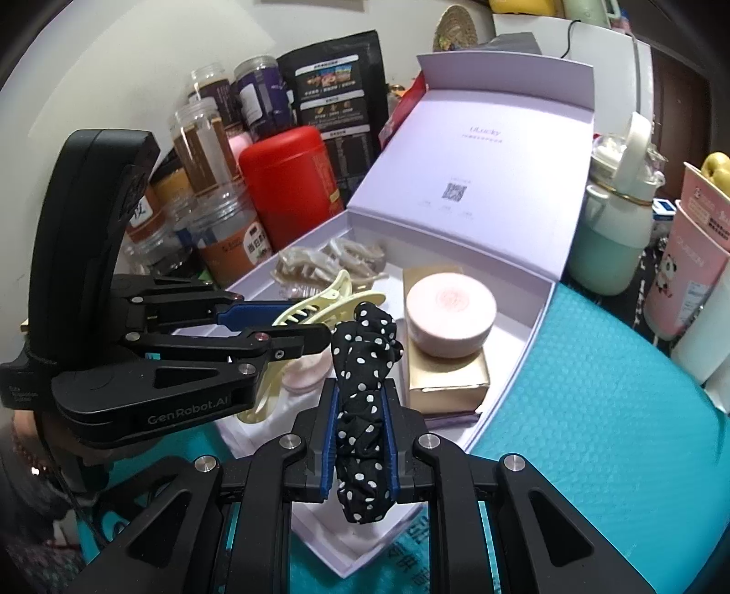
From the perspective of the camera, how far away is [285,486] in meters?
0.061

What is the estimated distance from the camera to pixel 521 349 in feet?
0.645

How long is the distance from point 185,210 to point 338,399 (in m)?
0.327

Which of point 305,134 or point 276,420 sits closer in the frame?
point 276,420

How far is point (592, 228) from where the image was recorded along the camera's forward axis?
18.5 centimetres

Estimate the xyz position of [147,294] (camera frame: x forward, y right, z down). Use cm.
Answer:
(13.0, -12.4, -1.0)

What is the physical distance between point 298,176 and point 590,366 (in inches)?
12.83

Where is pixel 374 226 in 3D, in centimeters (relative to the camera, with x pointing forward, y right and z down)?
(27.6, 1.6, -8.6)

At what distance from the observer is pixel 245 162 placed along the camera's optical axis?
0.256 metres

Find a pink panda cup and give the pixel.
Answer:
[685,279]

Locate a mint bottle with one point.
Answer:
[612, 238]

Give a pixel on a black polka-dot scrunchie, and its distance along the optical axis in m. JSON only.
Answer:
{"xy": [363, 389], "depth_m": 0.103}

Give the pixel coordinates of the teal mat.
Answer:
(593,411)

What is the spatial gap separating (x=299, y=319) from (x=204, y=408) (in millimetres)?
88

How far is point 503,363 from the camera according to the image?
0.632ft

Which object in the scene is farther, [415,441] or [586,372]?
[586,372]

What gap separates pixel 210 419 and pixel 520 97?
15.38 inches

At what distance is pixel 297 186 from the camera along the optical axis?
0.270 metres

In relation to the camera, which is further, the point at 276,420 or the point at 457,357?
the point at 276,420

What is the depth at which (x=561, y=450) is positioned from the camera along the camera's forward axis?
137 millimetres

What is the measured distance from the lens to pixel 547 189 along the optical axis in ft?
0.585
